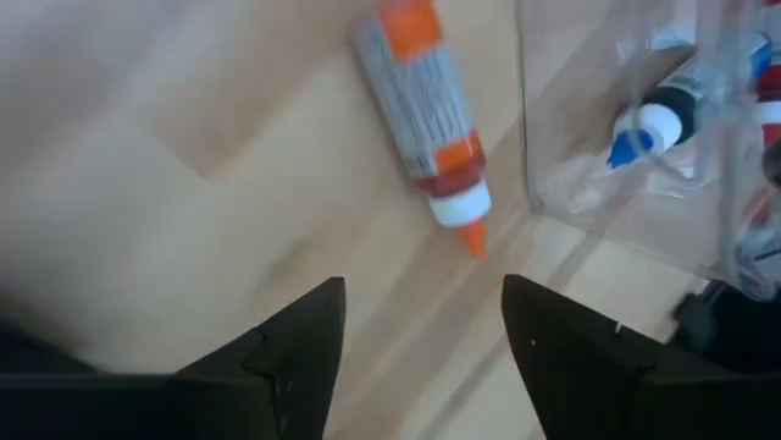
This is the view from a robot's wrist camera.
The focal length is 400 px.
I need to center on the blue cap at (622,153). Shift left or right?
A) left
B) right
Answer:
B
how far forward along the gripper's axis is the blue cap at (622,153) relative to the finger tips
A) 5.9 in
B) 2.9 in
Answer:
A
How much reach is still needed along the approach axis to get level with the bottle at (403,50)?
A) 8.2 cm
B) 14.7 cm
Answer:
A
